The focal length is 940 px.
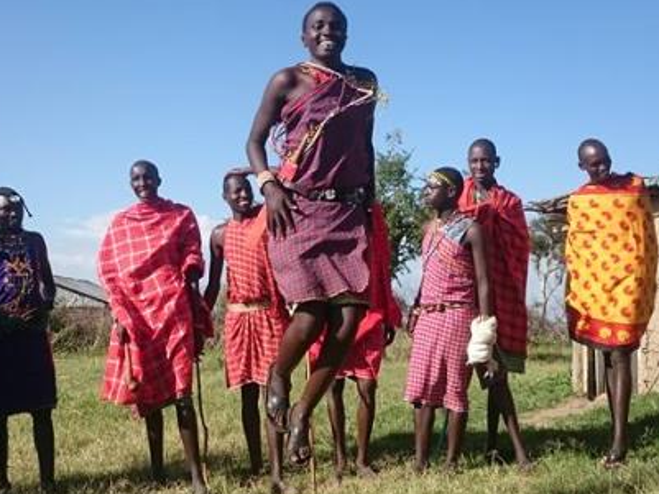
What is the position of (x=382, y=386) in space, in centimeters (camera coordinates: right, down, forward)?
(76, 204, 1370)

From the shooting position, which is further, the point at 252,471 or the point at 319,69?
the point at 252,471

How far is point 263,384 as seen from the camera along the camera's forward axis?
671 centimetres

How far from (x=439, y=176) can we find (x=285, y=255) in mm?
2600

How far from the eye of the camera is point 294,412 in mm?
4387

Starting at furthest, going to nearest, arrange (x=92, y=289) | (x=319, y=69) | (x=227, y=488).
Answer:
(x=92, y=289), (x=227, y=488), (x=319, y=69)

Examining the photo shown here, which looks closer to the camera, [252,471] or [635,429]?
[252,471]

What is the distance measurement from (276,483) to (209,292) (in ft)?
4.96

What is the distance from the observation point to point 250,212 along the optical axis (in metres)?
6.77

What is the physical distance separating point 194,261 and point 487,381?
2.25 metres

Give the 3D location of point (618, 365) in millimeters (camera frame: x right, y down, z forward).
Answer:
(2070, 849, 6818)

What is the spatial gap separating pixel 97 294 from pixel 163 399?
2019 cm

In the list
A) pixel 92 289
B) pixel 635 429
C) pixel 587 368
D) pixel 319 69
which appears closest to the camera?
pixel 319 69

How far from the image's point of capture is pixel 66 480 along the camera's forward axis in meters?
6.84

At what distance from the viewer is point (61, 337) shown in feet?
72.9

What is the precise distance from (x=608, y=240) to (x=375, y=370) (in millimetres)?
2011

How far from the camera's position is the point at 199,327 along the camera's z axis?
21.3 ft

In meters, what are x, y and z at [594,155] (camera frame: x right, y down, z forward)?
(1.96, -0.68, 7.08)

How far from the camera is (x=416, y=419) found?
6763mm

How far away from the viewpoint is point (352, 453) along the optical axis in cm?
783

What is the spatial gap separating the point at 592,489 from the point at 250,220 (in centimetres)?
291

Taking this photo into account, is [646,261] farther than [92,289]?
No

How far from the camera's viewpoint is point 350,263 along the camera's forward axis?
446cm
